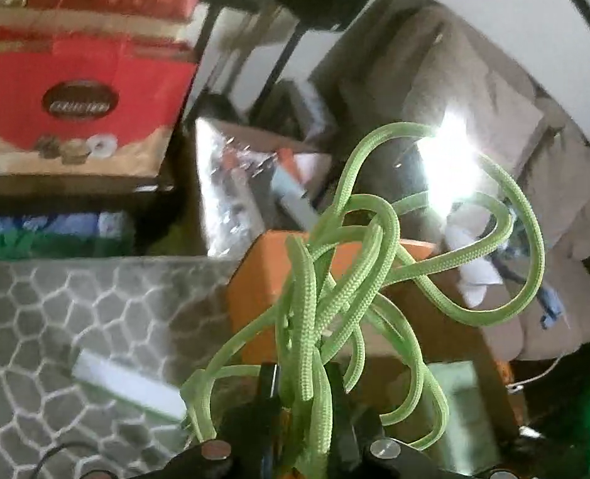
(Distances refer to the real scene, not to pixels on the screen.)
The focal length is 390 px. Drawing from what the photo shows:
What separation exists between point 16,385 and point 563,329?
5.058 feet

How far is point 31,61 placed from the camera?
39.0 centimetres

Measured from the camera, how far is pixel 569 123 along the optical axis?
4.091ft

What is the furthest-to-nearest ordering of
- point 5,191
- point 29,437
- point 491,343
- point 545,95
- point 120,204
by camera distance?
1. point 545,95
2. point 491,343
3. point 120,204
4. point 5,191
5. point 29,437

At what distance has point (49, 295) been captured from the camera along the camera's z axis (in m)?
0.289

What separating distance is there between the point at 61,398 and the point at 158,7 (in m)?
0.545

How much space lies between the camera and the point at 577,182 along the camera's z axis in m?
1.324

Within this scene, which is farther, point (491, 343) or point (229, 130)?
point (491, 343)

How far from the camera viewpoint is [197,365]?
1.052ft

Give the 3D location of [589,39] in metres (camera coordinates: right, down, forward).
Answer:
(1.170, -0.848, 1.077)

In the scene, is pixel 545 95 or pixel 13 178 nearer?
pixel 13 178

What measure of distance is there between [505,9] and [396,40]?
18.47 inches

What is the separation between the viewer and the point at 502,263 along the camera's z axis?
1125 mm

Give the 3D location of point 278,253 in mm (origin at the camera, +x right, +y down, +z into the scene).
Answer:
(-15, 12, 336)

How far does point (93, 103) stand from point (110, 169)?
0.149m

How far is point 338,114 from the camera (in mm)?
992

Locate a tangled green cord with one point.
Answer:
(365, 275)

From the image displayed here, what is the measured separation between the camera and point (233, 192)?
2.352 feet
